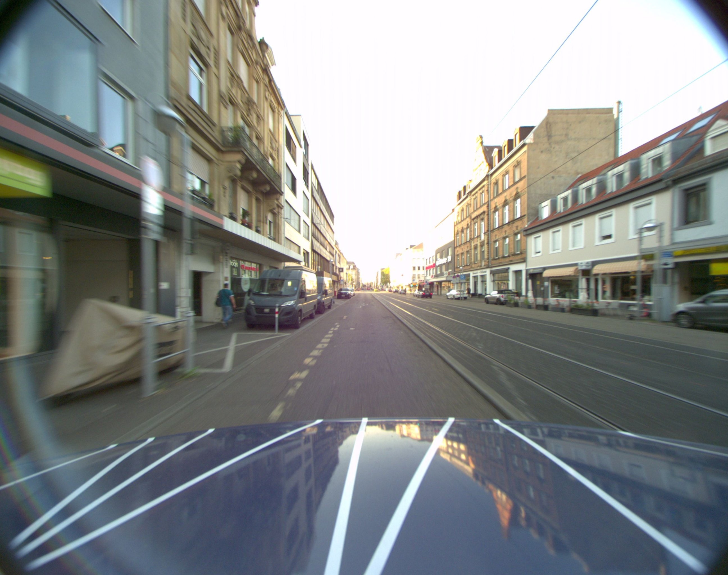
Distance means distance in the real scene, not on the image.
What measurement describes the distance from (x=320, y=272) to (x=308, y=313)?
20.5 metres

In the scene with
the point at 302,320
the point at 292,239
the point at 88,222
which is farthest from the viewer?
the point at 292,239

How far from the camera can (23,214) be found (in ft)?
16.1

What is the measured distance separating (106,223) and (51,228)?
1.16 m

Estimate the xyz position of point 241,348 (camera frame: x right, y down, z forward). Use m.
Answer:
(-3.53, 1.64, 7.25)

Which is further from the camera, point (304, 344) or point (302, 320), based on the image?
point (302, 320)

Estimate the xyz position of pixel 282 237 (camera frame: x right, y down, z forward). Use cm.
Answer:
(-661, -422, 2044)

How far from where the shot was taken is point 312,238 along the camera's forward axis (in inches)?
1254

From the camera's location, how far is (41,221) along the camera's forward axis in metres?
5.17

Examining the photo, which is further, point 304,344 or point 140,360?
point 304,344

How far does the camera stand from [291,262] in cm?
1961

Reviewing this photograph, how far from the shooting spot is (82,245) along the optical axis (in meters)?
8.11

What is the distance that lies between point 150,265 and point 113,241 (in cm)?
110

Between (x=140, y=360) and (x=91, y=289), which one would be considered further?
(x=91, y=289)

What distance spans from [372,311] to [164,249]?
1282cm

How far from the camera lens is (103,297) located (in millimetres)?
8310

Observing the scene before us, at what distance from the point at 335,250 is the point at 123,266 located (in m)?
47.6

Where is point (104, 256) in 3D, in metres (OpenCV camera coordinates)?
(-8.31, -1.07, 8.15)

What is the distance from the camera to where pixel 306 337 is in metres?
9.05

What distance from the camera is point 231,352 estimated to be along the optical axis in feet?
22.4

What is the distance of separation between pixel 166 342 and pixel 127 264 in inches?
225

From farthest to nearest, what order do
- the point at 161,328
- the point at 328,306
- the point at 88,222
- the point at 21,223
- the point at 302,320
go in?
the point at 328,306 → the point at 302,320 → the point at 88,222 → the point at 21,223 → the point at 161,328

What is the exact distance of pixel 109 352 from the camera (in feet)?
11.4
